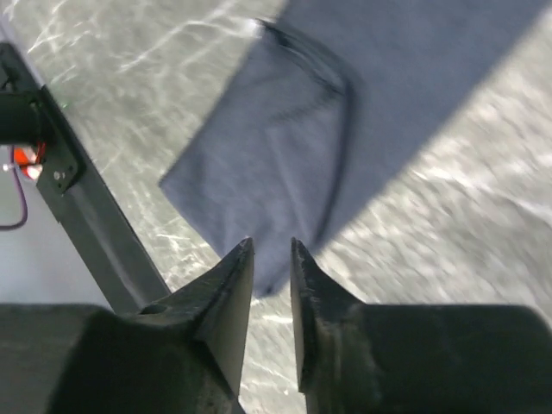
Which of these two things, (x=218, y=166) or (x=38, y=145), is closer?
(x=218, y=166)

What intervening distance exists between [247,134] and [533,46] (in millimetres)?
204

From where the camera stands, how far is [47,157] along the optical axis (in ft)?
1.433

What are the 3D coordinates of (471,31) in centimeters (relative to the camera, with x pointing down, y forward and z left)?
(-10.4, 20.1, -11.3)

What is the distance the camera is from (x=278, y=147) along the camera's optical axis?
281 mm

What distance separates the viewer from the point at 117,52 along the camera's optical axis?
34.8 cm

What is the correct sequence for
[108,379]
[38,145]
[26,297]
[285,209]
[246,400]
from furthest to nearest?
[26,297], [38,145], [246,400], [285,209], [108,379]

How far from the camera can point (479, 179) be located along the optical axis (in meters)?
0.219

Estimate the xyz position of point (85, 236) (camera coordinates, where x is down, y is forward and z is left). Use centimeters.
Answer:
(4.2, 44.6, 26.1)

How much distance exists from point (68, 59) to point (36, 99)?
0.074 meters

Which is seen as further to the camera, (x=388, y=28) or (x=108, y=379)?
(x=388, y=28)

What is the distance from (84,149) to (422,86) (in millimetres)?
387

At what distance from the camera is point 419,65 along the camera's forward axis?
0.217m

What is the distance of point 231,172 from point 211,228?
0.210 feet

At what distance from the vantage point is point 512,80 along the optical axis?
0.199m

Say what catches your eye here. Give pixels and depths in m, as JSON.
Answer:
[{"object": "towel", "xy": [285, 164], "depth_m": 0.282}]

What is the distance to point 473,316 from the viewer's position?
0.033 m

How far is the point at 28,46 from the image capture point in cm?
41.9
